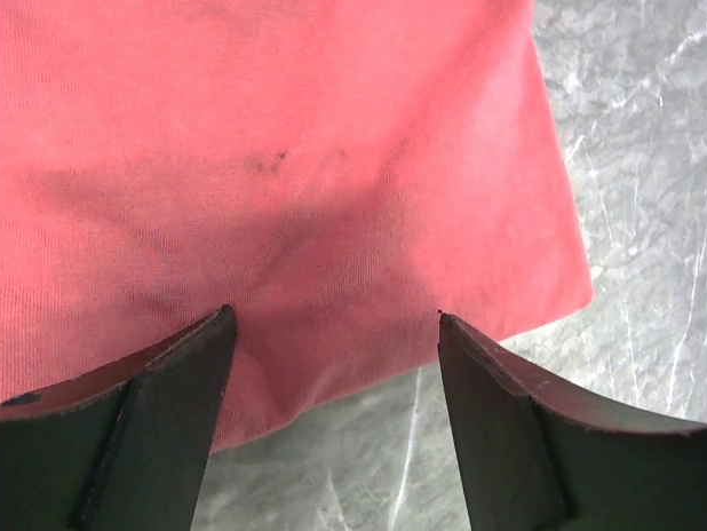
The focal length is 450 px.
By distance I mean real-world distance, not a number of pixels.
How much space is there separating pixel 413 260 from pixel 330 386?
5.8 cm

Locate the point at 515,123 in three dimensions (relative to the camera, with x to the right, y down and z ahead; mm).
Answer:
(73, -64, 201)

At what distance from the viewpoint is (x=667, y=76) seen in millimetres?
281

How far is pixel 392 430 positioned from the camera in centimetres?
19.0

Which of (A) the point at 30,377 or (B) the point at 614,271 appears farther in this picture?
(B) the point at 614,271

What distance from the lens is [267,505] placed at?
0.164 meters

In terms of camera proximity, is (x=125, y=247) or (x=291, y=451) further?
(x=291, y=451)

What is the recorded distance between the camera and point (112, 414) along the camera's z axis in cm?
7.7

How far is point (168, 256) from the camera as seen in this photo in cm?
13.8

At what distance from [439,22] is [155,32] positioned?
108 mm

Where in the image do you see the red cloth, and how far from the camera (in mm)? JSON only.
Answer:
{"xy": [284, 163], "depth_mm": 152}

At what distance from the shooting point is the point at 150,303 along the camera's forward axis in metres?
0.137

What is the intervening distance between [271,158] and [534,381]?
0.106 m

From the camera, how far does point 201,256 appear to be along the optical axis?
0.468ft

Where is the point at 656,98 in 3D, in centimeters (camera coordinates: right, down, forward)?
(18.8, -10.3, 27.6)

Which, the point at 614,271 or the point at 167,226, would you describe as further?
the point at 614,271

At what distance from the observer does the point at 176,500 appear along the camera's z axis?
104mm

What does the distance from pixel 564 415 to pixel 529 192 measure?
16.2 centimetres
